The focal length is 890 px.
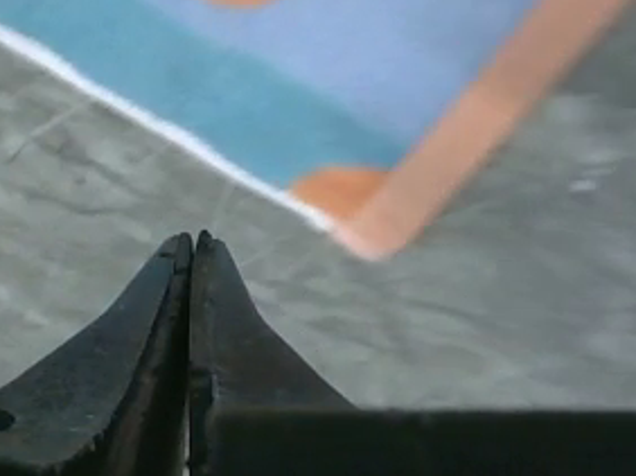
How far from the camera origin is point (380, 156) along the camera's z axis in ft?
0.714

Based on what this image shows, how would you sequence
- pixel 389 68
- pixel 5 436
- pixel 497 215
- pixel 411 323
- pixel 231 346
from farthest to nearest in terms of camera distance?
pixel 411 323 > pixel 497 215 > pixel 389 68 > pixel 231 346 > pixel 5 436

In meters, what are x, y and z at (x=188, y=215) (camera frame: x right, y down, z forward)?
(-0.036, -0.006, 0.244)

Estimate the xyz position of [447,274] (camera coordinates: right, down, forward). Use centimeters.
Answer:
(3.3, 0.9, 23.8)

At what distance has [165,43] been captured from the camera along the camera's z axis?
0.209 metres

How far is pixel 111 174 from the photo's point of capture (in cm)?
24.1

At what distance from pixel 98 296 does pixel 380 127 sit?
113 millimetres

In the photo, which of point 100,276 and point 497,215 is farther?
point 100,276

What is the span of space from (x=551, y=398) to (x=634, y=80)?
0.102m

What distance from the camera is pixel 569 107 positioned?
200mm

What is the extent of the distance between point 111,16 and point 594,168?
11.8 cm

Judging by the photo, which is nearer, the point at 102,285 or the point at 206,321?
the point at 206,321

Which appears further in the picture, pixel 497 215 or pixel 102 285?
pixel 102 285

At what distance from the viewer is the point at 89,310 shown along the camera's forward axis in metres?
0.279

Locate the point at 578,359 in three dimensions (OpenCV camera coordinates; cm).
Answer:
(6.8, 3.2, 24.7)

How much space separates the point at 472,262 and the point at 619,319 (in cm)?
3.9

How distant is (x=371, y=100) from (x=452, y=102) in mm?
19

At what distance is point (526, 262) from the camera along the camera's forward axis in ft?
0.754

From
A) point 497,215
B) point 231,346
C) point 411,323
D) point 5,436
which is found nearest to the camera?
point 5,436

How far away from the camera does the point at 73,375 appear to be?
0.088m

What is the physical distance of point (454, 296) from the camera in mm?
243

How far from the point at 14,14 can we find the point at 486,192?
125mm

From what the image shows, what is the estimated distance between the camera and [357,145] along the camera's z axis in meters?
0.217
